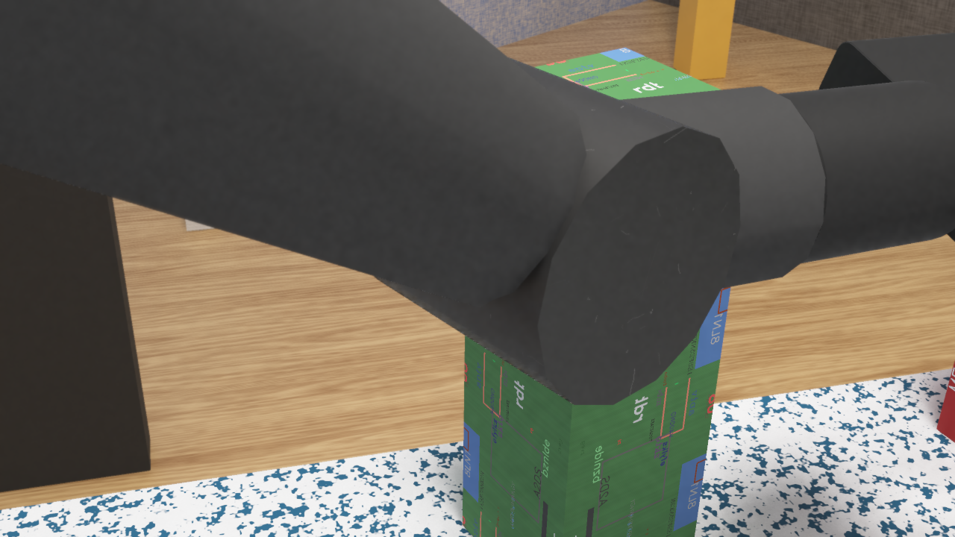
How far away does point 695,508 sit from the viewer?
0.464m

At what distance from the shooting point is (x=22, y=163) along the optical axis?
135mm

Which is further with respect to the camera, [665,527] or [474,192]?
[665,527]

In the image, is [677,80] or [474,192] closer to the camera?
[474,192]

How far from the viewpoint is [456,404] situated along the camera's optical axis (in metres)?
2.044

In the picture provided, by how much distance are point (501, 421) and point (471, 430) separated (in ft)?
0.089

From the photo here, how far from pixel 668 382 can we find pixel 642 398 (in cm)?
1.2

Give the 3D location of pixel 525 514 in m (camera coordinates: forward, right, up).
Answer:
(0.442, 0.019, -0.095)

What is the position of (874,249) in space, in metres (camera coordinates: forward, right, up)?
(0.324, 0.112, 0.005)

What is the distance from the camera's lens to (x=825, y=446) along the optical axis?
0.547 meters

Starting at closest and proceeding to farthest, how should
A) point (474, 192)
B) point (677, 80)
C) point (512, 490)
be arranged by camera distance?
1. point (474, 192)
2. point (677, 80)
3. point (512, 490)

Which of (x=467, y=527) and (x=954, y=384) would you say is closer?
(x=467, y=527)

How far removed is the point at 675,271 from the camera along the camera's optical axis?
269mm

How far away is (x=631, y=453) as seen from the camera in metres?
0.424

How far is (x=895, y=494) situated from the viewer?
0.517 m

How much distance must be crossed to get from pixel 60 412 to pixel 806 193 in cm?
167.2

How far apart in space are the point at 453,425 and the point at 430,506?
1495 millimetres

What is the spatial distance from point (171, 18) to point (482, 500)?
36.9 cm

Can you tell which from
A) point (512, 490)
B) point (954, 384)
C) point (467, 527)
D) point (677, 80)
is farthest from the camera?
point (954, 384)

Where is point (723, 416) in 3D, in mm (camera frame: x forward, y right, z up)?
(566, 121, -73)

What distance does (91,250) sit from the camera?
1.657 m

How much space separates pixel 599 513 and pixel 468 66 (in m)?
0.275

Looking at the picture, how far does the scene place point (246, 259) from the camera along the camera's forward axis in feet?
8.167
